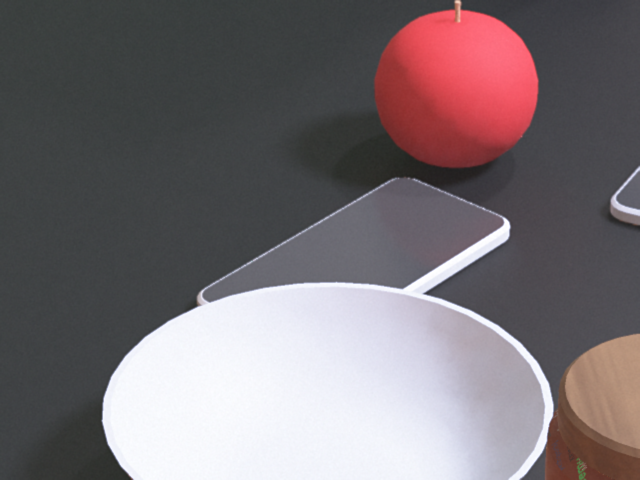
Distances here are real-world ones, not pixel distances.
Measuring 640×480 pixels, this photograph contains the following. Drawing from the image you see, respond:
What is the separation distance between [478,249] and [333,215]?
7.2 centimetres

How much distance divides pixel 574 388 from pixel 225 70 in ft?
1.713

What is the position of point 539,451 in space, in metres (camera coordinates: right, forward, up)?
(0.083, 0.933, -0.080)

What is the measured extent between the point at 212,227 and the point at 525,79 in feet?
0.540

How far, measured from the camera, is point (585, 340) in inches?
42.31

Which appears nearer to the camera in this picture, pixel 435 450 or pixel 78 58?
pixel 435 450

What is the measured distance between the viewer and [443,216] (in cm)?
115.0

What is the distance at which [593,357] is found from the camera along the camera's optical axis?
0.827 m

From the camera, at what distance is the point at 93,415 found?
1.030m

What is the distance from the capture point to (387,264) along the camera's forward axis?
111.4cm

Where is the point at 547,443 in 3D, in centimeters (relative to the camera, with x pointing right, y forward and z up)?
(7.5, 82.0, -6.7)

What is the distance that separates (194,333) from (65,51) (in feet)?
1.122

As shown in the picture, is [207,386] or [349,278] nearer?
[207,386]

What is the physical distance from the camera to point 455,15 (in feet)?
3.862

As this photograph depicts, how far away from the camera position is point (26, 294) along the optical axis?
3.646 ft

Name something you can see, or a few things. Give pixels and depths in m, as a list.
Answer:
- phone (377, 244): 1.129 m

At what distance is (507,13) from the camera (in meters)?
1.352

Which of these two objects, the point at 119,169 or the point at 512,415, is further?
the point at 119,169
